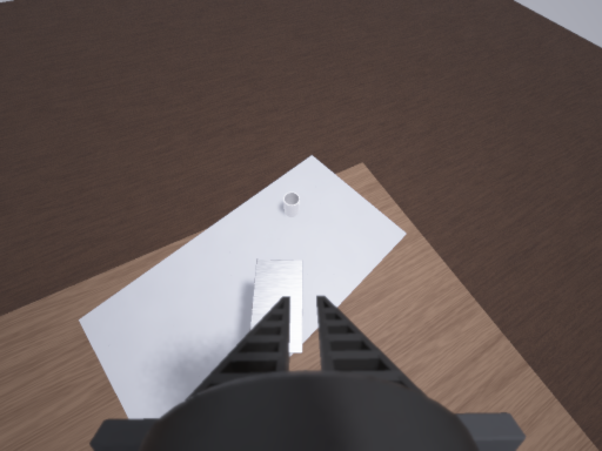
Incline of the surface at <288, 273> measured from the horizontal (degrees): 0
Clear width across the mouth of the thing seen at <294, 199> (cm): 3.2
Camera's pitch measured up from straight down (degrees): 26
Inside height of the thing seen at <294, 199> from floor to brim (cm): 5.2
